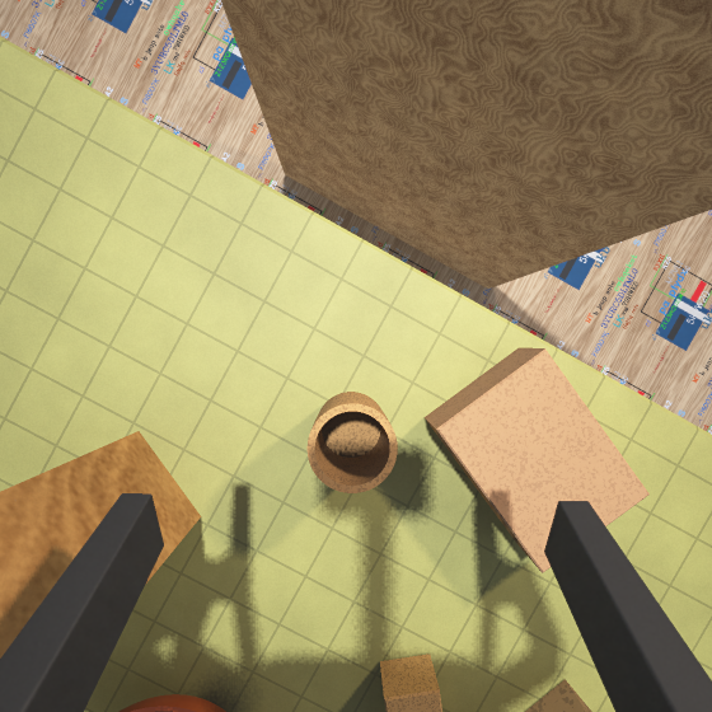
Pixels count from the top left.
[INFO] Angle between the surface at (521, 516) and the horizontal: 0°
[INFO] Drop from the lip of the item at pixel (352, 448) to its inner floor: 3.9 centimetres
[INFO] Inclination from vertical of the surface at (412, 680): 0°
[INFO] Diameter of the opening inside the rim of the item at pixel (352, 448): 2.9 centimetres
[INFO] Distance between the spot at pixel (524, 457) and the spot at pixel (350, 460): 7.6 centimetres
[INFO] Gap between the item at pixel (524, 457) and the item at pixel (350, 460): 1.8 centimetres
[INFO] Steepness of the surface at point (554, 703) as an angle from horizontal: 90°
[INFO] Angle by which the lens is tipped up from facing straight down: 2°
